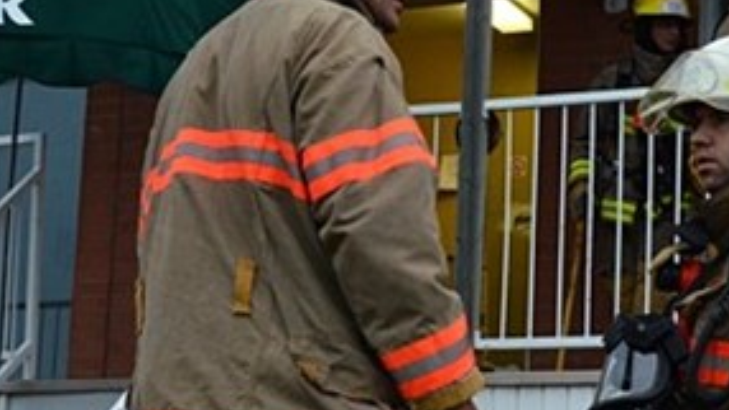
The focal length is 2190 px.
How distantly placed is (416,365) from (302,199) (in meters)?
0.41

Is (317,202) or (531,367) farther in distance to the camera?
(531,367)

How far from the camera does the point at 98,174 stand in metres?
12.7

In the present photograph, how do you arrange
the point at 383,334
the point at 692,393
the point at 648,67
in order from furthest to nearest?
1. the point at 648,67
2. the point at 692,393
3. the point at 383,334

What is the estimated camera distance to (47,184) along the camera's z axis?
12.9m

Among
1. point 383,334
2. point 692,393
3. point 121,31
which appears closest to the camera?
point 383,334

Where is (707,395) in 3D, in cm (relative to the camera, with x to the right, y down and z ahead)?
(84, 47, 533)

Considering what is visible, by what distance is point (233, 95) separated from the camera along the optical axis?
14.6 ft

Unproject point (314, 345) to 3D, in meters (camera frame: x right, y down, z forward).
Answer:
(-0.10, 0.28, 4.32)

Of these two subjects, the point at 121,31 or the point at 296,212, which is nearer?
the point at 296,212

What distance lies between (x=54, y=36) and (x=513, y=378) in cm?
238

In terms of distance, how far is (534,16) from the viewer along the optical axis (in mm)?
12517

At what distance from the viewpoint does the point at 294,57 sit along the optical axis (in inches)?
173

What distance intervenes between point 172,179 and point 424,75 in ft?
29.4

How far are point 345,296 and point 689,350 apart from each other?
1377 millimetres

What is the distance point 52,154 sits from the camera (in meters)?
12.9

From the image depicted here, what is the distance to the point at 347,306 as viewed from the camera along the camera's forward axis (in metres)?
4.34

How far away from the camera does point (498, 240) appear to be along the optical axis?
39.1 feet

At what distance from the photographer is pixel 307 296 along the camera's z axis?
14.3 ft

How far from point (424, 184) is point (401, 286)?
0.24m

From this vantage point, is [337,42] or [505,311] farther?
[505,311]

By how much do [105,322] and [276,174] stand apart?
8.15 meters

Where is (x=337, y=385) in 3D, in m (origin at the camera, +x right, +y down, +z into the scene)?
(-0.05, 0.36, 4.31)
